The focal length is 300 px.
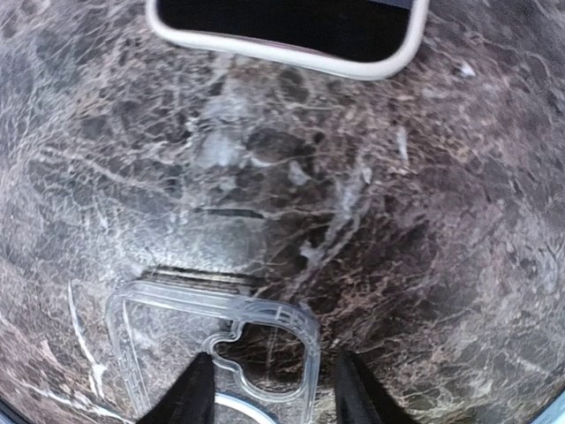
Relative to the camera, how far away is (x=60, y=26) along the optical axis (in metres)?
0.084

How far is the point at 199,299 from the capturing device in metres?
0.097

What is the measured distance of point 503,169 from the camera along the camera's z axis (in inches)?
2.87

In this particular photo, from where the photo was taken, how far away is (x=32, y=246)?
4.26 inches

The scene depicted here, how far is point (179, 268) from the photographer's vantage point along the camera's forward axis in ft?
0.316

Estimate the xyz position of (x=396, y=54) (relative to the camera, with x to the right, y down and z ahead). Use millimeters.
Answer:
(29, -38, 62)

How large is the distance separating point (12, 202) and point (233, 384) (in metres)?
0.129

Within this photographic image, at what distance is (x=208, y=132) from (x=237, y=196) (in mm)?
21

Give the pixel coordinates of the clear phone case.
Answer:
[296,320]

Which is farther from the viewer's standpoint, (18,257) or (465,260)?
(18,257)

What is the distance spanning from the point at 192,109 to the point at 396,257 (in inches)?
2.94

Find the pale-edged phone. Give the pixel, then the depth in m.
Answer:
(282, 22), 0.065 m

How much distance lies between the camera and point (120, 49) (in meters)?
0.083

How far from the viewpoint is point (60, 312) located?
0.114 m

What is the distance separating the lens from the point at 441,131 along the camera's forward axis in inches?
2.92

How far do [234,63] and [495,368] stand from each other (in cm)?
14.4

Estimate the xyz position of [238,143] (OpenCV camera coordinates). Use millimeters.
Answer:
(-10, -20, 84)

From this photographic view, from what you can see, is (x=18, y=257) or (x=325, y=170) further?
(x=18, y=257)
